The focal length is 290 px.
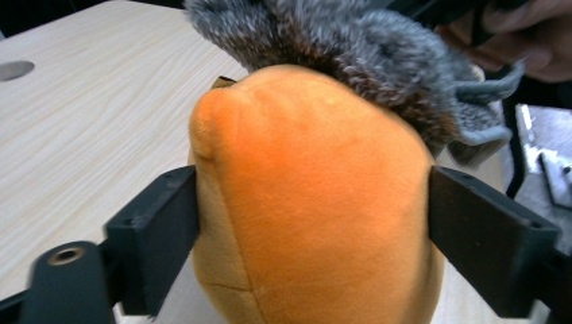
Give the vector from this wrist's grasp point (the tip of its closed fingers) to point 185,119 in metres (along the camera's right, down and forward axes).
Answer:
(-0.104, -0.046, 0.163)

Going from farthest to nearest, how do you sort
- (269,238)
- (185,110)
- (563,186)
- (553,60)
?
(563,186) > (185,110) > (553,60) > (269,238)

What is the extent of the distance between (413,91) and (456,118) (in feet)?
0.071

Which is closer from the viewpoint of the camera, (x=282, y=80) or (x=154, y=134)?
(x=282, y=80)

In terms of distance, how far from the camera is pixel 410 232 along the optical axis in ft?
0.282

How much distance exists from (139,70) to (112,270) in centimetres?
33.6

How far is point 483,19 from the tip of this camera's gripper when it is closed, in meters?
0.100

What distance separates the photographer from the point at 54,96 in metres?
0.298

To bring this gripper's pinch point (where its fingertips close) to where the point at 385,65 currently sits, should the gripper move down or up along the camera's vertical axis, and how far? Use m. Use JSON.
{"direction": "up", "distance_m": 0.040}

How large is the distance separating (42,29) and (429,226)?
54.8 cm

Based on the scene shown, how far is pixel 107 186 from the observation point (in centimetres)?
21.8

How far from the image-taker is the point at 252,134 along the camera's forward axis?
0.080 meters

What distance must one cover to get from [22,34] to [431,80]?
1.732 ft

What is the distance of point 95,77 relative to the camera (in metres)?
0.326

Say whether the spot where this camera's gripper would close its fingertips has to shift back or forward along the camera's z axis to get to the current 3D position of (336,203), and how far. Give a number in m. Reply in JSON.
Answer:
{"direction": "back", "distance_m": 0.032}

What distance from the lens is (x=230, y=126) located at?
7.9 centimetres

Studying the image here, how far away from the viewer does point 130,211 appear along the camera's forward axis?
64mm

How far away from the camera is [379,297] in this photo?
8.1cm

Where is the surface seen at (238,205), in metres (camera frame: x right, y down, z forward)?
(-0.013, 0.012, 0.080)

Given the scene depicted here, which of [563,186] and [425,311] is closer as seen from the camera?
[425,311]

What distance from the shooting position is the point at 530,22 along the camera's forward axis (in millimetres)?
123

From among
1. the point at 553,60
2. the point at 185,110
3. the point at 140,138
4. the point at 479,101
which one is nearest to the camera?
the point at 479,101

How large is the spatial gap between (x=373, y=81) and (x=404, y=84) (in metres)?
0.011

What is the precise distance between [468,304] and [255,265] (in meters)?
0.150

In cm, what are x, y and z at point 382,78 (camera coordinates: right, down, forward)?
(3.4, -2.9, 10.2)

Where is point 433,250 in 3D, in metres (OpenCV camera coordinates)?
(0.048, 0.029, 0.093)

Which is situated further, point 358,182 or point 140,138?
point 140,138
